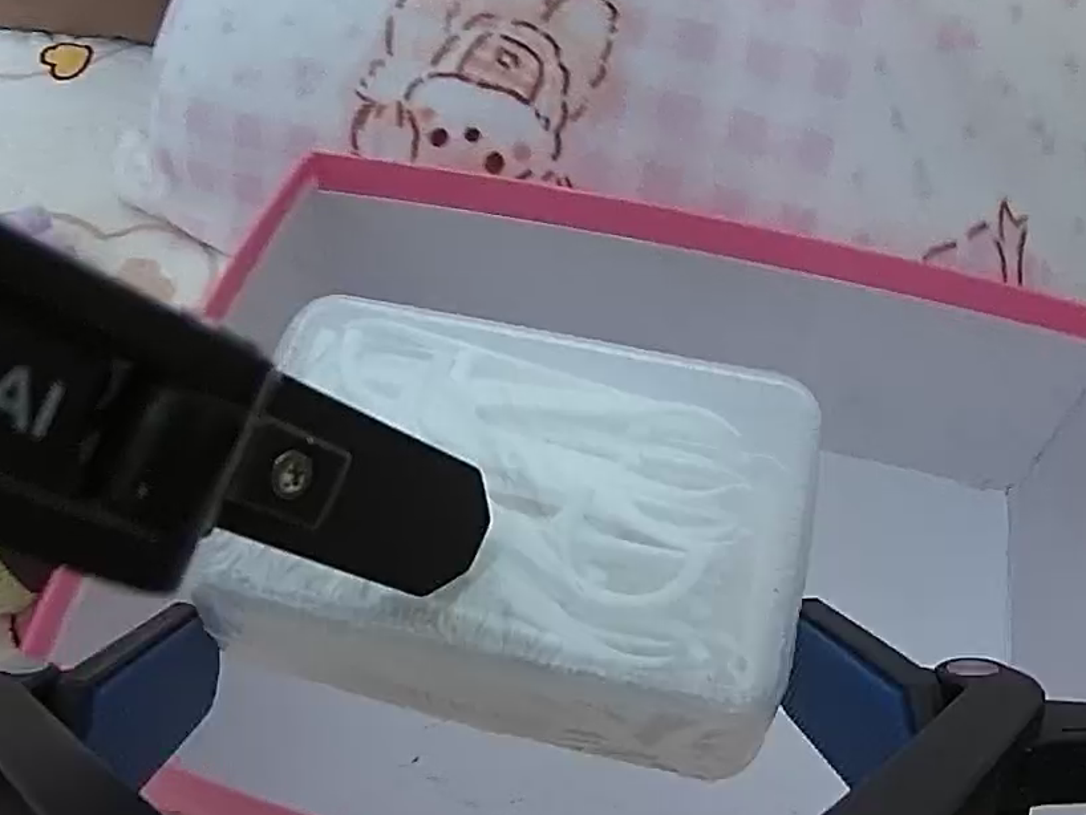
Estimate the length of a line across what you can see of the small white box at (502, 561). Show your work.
Real size ~ 5.3 cm
Opposite edges: (466, 722), (554, 333)
Size in pixels = sqrt((554 - 466)**2 + (722 - 333)**2) = 399 px
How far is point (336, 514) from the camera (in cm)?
9.4
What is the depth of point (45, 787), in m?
0.066
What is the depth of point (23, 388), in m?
0.066
